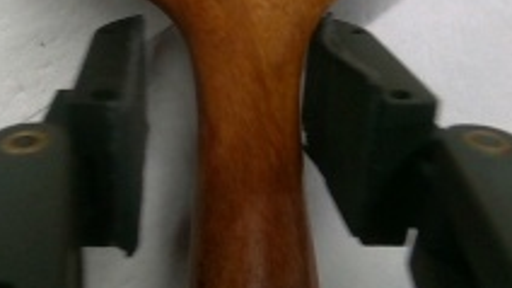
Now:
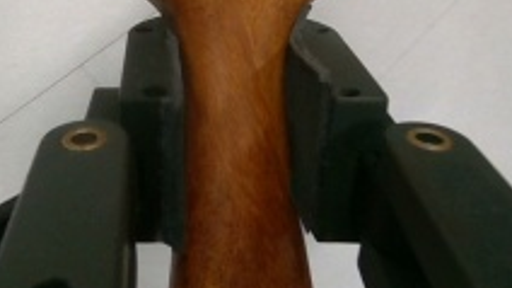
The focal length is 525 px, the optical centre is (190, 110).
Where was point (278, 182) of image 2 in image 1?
moved
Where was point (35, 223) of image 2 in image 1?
on the gripper
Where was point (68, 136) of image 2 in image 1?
on the gripper
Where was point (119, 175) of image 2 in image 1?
on the gripper
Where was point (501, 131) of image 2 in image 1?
out of view
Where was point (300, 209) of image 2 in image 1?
on the gripper
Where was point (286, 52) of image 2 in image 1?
on the gripper
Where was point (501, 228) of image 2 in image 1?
on the gripper
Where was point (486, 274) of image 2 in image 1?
on the gripper
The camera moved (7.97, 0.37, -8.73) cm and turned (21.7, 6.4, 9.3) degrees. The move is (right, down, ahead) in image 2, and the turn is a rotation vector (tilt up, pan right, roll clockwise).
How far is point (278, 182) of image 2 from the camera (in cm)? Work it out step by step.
Match in image 1: it moved, so can't triangulate
Estimated depth ~ 9.5 cm
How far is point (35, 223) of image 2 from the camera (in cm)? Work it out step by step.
Match in image 1: it moves with the camera, so can't triangulate
Estimated depth ~ 6.3 cm
